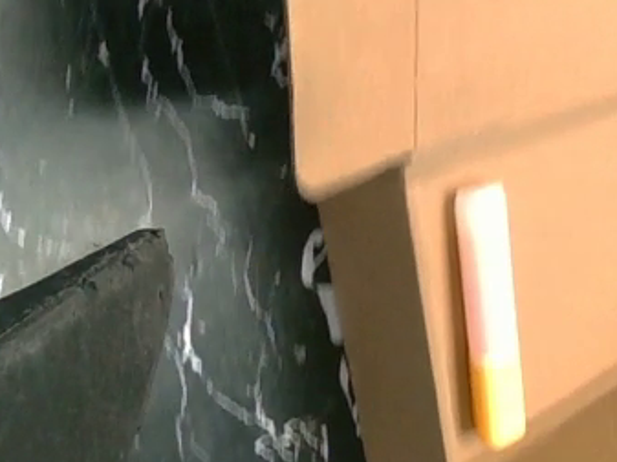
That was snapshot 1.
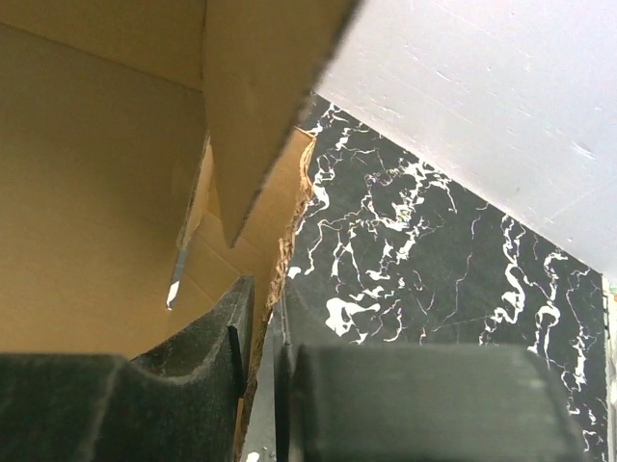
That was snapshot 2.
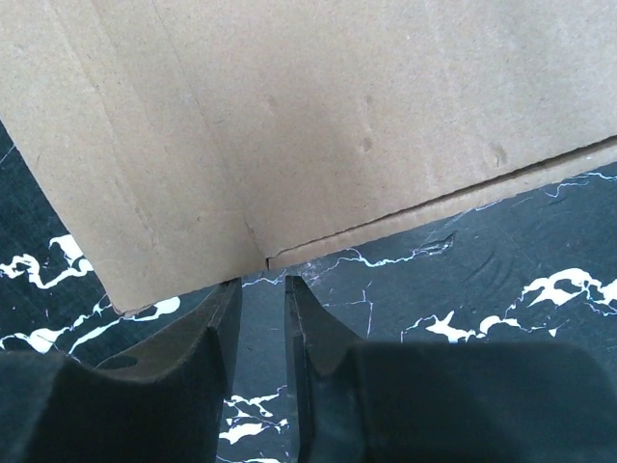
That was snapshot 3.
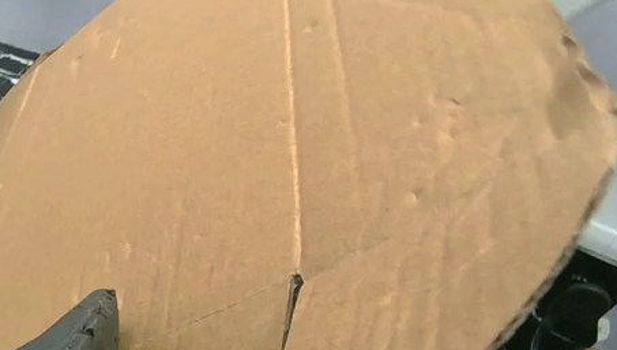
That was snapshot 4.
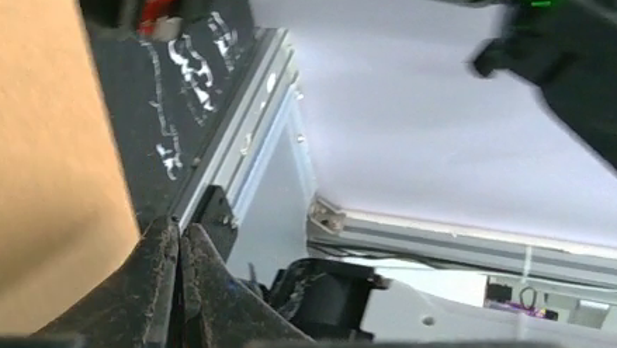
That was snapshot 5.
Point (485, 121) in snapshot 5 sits 62.7 cm from the camera.
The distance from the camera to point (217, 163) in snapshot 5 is 50.0 cm.
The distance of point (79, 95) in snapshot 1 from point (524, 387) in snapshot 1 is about 24.1 cm.
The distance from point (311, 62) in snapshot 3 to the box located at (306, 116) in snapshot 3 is 1.3 cm.
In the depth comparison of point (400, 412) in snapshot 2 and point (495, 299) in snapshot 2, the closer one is point (400, 412) in snapshot 2.
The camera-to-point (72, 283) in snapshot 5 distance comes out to 13.7 cm.
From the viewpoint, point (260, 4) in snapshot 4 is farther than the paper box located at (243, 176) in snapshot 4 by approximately 4.5 cm.
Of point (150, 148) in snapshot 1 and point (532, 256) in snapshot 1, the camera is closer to point (150, 148) in snapshot 1.
